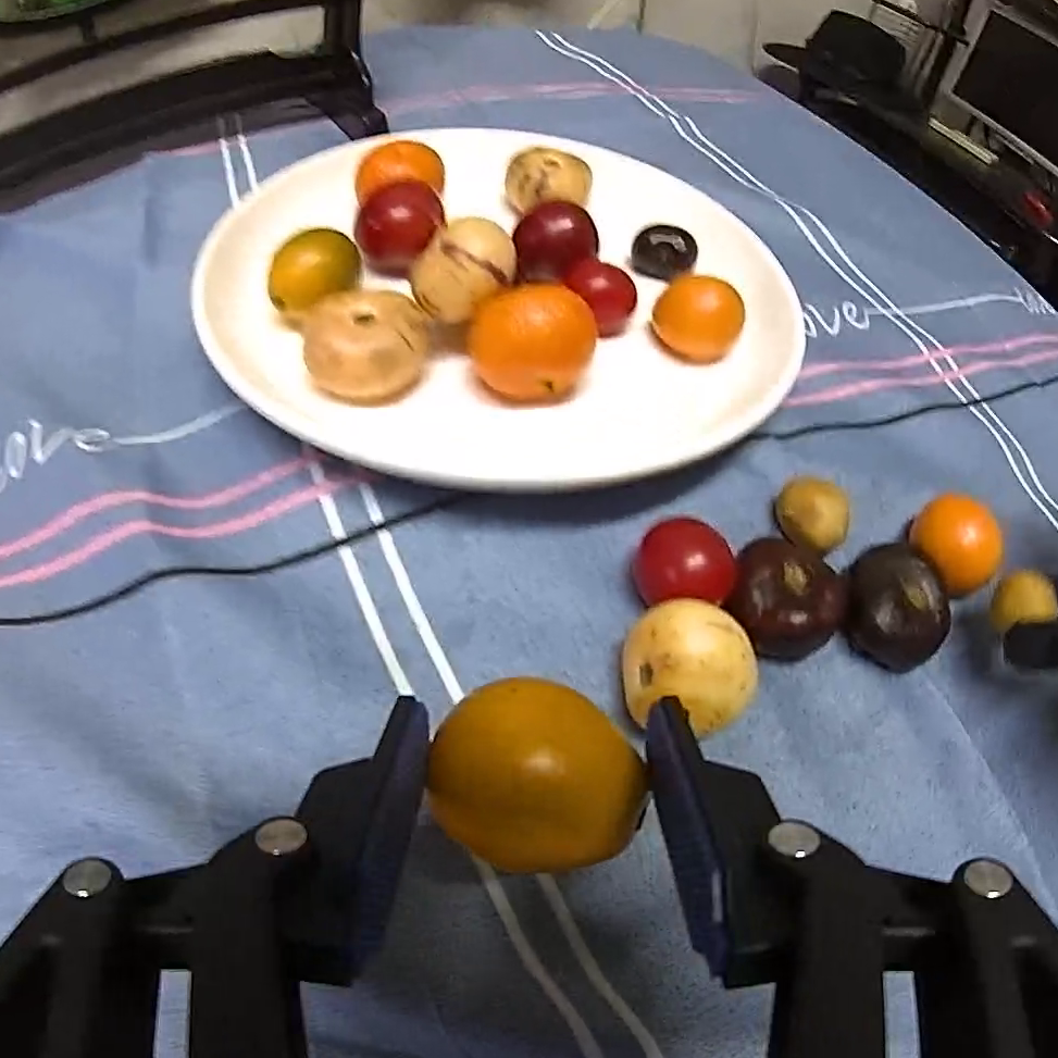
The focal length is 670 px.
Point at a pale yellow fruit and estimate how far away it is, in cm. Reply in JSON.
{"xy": [688, 662], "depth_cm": 16.7}
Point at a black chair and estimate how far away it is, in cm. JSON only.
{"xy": [101, 102], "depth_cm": 29.2}
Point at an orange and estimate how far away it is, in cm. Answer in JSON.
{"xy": [955, 539], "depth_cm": 21.1}
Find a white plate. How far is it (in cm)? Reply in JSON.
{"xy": [514, 439], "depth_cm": 23.3}
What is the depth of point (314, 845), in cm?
7.6
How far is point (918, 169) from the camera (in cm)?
88.7
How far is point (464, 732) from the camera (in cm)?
11.4
